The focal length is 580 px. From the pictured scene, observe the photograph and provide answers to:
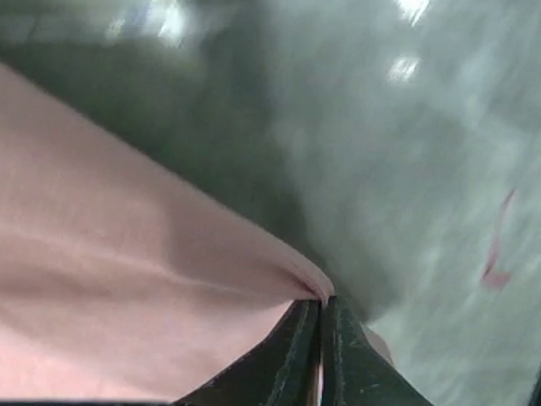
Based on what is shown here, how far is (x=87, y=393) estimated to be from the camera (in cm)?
20.0

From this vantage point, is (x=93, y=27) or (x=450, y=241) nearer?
(x=93, y=27)

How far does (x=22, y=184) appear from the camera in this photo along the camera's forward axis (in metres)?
0.153

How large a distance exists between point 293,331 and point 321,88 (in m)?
0.064

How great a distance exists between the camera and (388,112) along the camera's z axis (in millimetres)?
150

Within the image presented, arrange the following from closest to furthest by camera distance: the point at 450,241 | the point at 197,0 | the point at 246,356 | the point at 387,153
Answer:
1. the point at 246,356
2. the point at 197,0
3. the point at 387,153
4. the point at 450,241

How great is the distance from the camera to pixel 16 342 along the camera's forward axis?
184 mm

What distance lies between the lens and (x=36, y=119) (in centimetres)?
14.6

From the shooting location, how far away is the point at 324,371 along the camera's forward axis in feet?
0.302

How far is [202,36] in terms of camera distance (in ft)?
0.451

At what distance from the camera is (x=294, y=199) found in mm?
166

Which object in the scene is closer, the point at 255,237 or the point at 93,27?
the point at 93,27

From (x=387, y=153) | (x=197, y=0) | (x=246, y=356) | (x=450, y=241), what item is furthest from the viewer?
(x=450, y=241)

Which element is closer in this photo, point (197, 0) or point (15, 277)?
point (197, 0)

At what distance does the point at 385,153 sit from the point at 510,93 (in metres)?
0.037

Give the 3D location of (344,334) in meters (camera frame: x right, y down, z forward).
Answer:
(0.014, 0.025, 0.109)

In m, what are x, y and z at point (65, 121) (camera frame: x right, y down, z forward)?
(-0.049, -0.019, 0.147)

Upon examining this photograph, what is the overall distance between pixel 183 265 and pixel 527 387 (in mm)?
160

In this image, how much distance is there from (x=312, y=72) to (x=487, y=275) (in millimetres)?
96

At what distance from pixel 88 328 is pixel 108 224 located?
4.2 cm

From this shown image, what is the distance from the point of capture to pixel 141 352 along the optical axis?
19.0 centimetres

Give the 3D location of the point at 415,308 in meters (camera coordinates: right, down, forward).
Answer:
(0.051, 0.037, 0.197)
